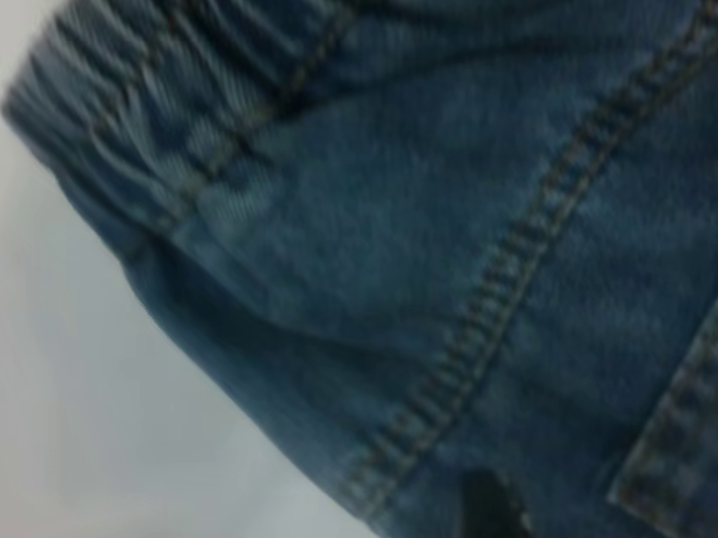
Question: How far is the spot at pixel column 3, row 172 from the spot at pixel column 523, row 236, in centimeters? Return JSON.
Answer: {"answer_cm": 16.2}

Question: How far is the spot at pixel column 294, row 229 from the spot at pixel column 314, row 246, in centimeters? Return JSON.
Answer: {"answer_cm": 0.8}

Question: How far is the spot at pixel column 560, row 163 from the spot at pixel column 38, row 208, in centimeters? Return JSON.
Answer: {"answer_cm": 15.8}

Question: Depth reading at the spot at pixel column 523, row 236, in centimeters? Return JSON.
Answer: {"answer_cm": 23.6}

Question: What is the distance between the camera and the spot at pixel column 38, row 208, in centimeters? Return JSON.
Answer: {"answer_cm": 26.9}

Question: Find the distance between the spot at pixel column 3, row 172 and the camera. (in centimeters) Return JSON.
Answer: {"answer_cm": 27.2}

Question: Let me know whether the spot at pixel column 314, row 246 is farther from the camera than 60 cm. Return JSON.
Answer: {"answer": false}

